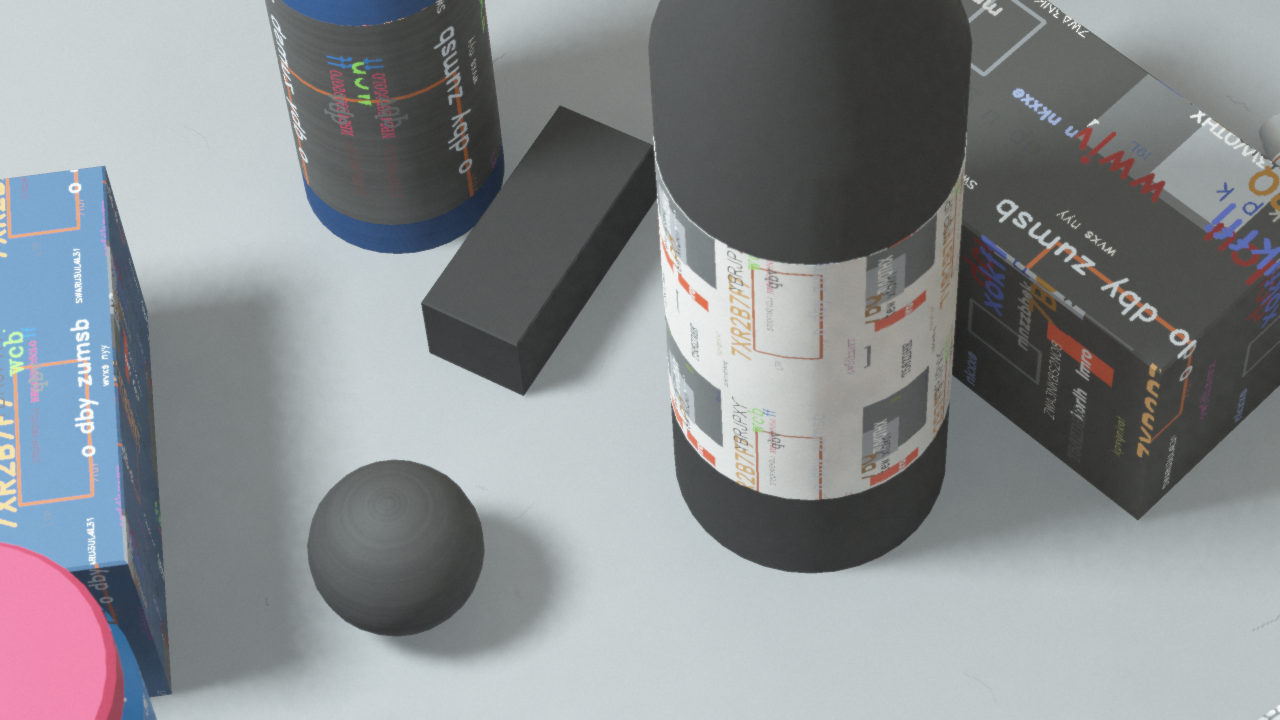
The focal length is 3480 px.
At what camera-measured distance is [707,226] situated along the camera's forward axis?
2.723 feet

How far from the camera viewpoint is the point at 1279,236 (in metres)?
0.92

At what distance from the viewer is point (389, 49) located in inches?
36.84

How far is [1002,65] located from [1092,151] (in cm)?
3.7

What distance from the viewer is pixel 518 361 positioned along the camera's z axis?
3.189ft

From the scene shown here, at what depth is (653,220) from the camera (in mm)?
1019

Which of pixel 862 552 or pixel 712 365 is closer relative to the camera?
pixel 712 365

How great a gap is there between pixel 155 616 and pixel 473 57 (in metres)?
0.18

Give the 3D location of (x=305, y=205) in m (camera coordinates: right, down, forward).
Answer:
(-0.099, -0.046, 1.027)

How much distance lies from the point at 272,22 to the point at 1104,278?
0.24 meters

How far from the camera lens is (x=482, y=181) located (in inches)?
39.70

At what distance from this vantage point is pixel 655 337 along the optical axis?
1.00 metres

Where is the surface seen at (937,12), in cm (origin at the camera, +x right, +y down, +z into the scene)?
(6.8, -8.0, 79.6)

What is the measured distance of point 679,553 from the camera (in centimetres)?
95.8

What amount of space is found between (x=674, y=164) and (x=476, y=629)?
0.18 m

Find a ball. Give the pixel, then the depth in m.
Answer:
(395, 548), 0.911 m

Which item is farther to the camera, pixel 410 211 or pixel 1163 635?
pixel 410 211
